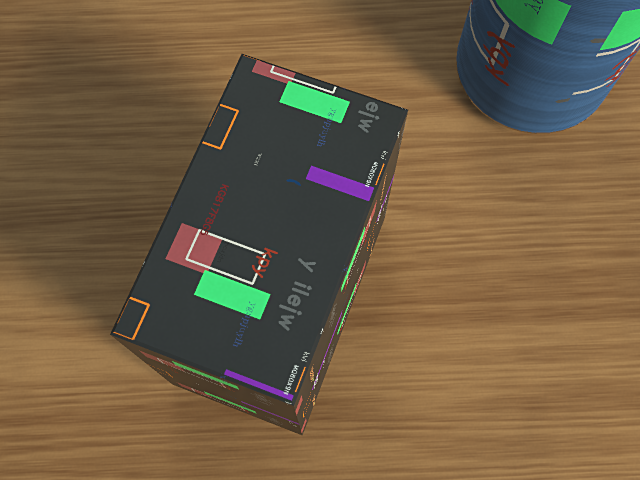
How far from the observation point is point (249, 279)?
0.18m

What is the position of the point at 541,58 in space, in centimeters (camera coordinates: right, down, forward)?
(6.3, -5.1, 22.8)

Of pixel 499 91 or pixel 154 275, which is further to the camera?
pixel 499 91

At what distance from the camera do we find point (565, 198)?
10.51 inches

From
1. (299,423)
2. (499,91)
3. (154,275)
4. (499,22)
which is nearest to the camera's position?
(154,275)

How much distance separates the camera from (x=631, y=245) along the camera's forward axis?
10.30 inches

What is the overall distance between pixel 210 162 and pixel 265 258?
0.03 m

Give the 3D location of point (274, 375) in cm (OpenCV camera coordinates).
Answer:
(-1.0, 2.9, 17.1)

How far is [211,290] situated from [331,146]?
43 mm

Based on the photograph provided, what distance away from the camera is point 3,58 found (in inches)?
11.17

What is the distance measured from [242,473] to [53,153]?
0.12 metres

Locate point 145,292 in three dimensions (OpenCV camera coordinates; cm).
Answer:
(-3.8, 1.1, 17.7)

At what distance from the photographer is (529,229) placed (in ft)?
0.86

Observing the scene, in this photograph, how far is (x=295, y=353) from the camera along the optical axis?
0.17 meters

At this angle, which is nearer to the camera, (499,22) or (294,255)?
(294,255)

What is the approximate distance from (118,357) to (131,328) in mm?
82

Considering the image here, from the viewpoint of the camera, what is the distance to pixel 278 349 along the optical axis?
173 millimetres

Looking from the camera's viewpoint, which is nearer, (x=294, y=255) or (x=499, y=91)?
(x=294, y=255)

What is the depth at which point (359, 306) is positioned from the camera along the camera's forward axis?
25.6 cm

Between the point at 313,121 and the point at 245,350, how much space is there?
56 millimetres

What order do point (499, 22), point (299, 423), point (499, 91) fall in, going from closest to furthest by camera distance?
point (299, 423) → point (499, 22) → point (499, 91)

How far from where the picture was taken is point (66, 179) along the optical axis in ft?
0.88

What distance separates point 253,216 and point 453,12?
14.6 cm
